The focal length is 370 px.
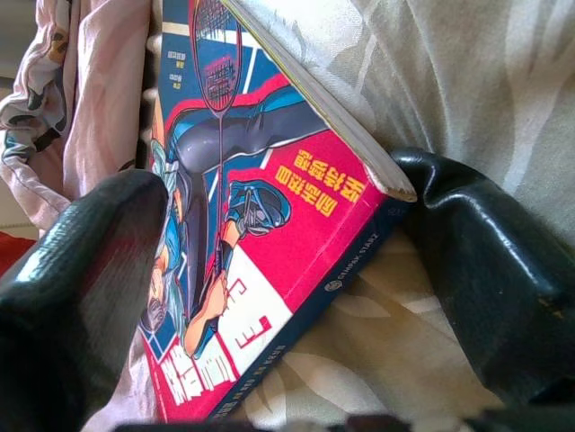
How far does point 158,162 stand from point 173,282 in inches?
2.75

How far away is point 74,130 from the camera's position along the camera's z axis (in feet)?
0.880

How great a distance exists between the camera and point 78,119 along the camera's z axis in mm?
266

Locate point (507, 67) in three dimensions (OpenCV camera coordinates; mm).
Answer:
(44, -28, 70)

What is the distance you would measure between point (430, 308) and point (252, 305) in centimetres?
5.0

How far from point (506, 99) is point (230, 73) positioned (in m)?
0.087

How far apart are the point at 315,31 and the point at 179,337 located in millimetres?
136

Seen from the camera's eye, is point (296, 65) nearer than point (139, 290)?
No

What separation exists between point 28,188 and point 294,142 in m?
0.283

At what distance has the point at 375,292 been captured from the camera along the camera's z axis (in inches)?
3.52

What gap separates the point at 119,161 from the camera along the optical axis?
0.917 feet

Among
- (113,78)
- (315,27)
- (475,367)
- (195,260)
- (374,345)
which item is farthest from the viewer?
(113,78)

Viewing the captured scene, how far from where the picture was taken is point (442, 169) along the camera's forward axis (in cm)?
7.4

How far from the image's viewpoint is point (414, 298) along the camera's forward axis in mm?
86

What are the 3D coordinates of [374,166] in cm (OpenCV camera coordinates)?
(1.9, -0.9, 7.3)

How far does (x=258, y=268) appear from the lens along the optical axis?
0.102 meters

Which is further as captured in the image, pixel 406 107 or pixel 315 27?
pixel 315 27

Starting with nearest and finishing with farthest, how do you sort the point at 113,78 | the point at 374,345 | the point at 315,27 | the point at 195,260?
the point at 374,345
the point at 315,27
the point at 195,260
the point at 113,78

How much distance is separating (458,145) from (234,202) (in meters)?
0.069

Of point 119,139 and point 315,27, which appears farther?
point 119,139

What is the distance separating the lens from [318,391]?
9.8cm

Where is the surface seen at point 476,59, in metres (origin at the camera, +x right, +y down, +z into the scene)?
(0.040, -0.031, 0.074)

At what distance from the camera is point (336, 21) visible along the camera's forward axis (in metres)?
0.105
